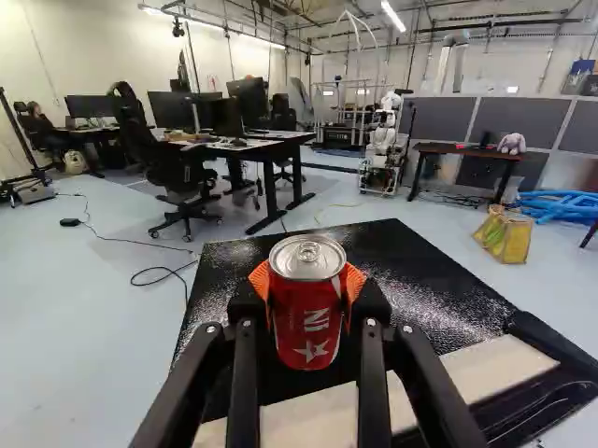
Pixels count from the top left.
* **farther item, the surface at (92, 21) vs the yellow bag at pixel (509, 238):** The surface at (92, 21).
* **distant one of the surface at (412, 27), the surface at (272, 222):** The surface at (412, 27).
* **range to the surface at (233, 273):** 1.3 feet.
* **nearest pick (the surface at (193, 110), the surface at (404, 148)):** The surface at (193, 110).
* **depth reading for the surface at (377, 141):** 9.0 feet.
